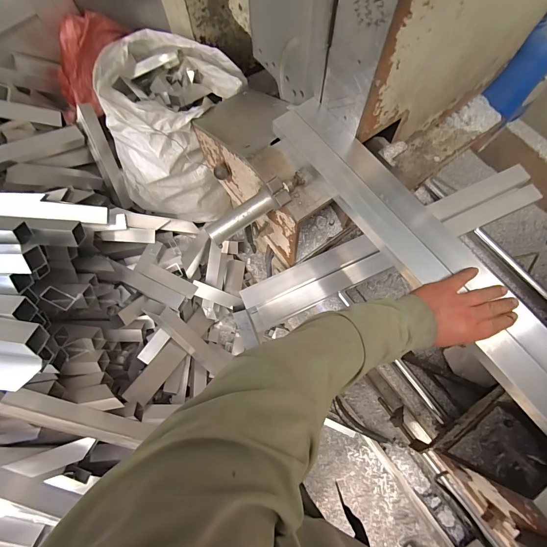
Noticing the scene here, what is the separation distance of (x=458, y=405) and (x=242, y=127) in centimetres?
91.7

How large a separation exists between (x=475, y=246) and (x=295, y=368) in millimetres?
893

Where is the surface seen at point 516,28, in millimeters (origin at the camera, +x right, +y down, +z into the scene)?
(485, -490, 620)

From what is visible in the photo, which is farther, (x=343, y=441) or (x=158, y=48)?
(x=343, y=441)

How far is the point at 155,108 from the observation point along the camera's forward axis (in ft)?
2.678

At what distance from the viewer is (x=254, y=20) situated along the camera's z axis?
64.7 centimetres

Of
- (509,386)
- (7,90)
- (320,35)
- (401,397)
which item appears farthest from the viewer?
(7,90)

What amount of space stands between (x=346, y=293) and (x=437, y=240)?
38.6cm

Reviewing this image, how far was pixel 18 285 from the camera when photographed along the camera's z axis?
2.433 feet

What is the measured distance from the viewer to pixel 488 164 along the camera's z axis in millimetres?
1511

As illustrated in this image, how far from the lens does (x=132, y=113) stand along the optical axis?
788 mm

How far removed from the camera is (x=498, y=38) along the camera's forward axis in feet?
2.008

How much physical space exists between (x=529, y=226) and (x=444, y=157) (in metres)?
0.876

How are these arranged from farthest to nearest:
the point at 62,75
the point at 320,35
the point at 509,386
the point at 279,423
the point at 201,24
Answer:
1. the point at 62,75
2. the point at 201,24
3. the point at 320,35
4. the point at 509,386
5. the point at 279,423

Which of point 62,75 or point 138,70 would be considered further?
point 62,75

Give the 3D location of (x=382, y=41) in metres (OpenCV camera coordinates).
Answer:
(0.147, -0.313, 0.420)

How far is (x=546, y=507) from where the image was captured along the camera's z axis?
42.2 centimetres

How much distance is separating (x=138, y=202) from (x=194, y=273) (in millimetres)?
340

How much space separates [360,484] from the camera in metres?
1.191

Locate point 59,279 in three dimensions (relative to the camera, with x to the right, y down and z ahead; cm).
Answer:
(-63.0, 1.8, 91.6)

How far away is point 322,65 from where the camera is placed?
0.546 metres

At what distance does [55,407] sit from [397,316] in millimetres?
964
